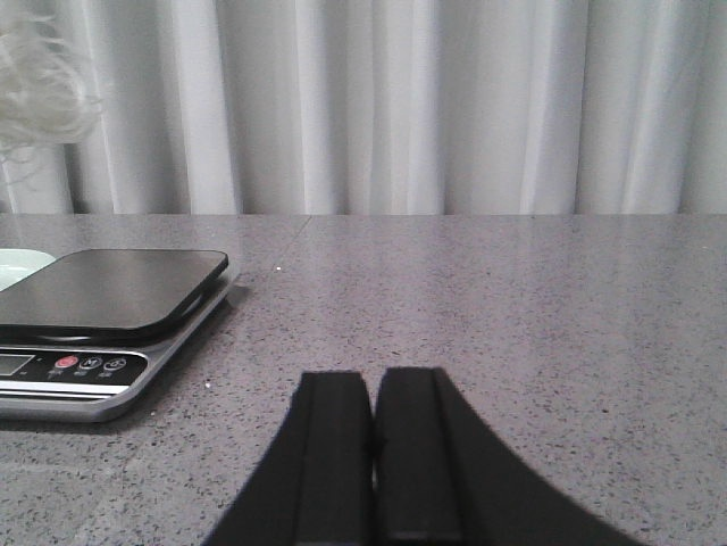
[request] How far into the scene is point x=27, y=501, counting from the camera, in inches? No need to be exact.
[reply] 10 inches
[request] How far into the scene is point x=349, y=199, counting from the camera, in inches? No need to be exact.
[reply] 29 inches
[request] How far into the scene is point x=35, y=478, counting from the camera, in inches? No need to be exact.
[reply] 11 inches
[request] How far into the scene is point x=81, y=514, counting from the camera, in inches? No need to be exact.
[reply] 10 inches
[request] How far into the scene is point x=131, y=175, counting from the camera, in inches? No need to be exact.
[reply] 29 inches
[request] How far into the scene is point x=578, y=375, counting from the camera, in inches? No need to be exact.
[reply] 14 inches
